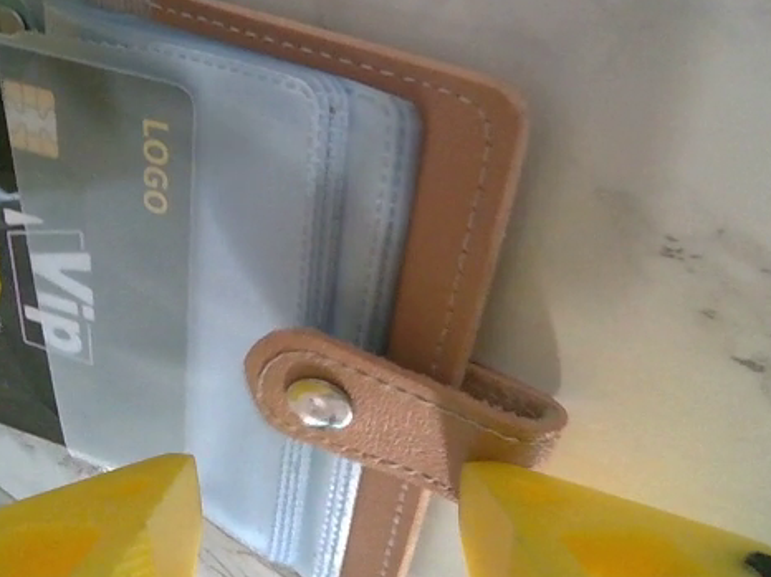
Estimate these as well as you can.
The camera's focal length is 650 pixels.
The black vip card seen at (x=15, y=250) lies ahead of the gripper tips, along the gripper axis, by 3.5 centimetres.
Relative to the jaws, the side-to-side position of the black vip card seen at (x=15, y=250) is 5.8 centimetres left.
In the tool frame, the up-or-down offset from the tool line to the black vip card seen at (x=15, y=250) is 2.1 centimetres up.
